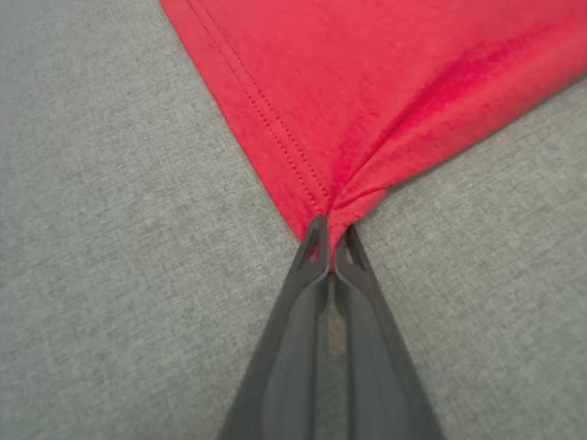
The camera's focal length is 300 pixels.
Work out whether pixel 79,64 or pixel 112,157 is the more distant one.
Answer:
Pixel 79,64
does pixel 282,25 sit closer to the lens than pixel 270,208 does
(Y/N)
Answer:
N
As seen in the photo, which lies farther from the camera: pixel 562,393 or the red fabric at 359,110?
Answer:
The red fabric at 359,110
